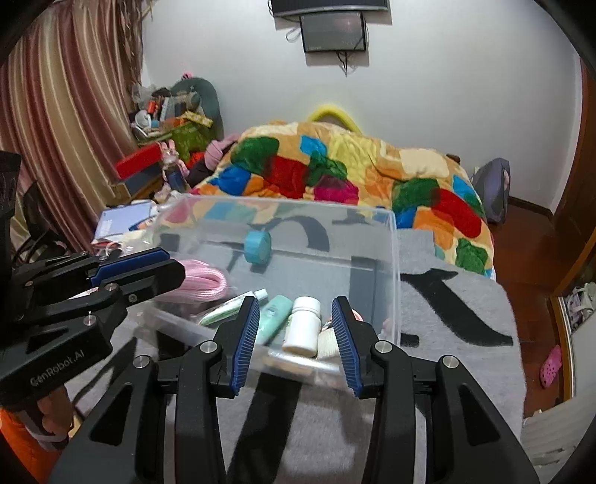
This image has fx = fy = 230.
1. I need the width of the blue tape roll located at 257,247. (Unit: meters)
The blue tape roll located at 257,247: about 0.032 m.
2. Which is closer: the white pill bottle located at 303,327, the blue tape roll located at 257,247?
I'd say the white pill bottle.
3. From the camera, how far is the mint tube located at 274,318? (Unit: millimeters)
I'd say 199 mm.
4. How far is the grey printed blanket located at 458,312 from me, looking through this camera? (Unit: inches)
That's 7.5 in.
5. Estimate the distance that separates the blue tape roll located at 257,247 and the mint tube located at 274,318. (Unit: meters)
Best guess: 0.082 m.
